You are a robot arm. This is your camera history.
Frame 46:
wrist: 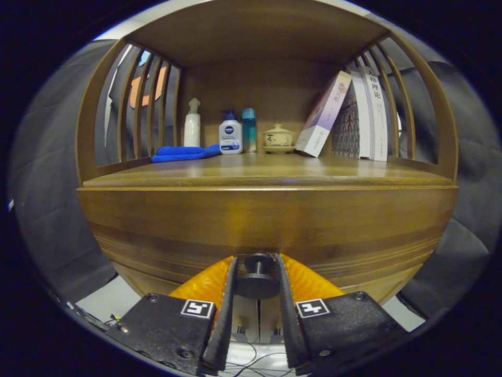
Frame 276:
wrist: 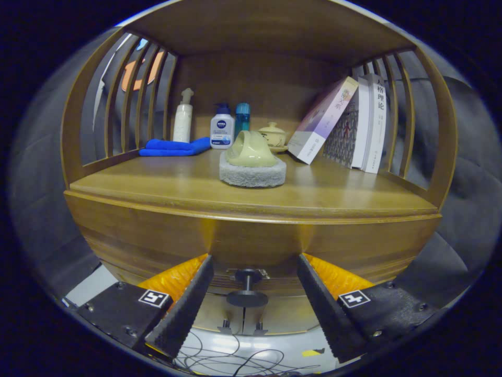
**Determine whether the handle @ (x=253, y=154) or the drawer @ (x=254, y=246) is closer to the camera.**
The drawer is closest.

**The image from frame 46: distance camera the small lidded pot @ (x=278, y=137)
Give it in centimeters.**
Somewhere near 37.6 centimeters.

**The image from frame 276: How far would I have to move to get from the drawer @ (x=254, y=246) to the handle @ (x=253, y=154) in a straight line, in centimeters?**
It comes to 9.6 centimeters.

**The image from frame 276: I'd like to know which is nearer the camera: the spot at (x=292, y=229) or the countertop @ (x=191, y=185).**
Going with the spot at (x=292, y=229).

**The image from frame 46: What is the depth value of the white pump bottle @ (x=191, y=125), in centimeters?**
41.0 centimeters.

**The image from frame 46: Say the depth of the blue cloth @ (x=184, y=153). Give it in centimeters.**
I'd estimate 34.2 centimeters.

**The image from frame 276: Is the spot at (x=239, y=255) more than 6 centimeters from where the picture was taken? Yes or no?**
yes

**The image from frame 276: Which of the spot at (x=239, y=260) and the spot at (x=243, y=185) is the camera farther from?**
My answer is the spot at (x=243, y=185).

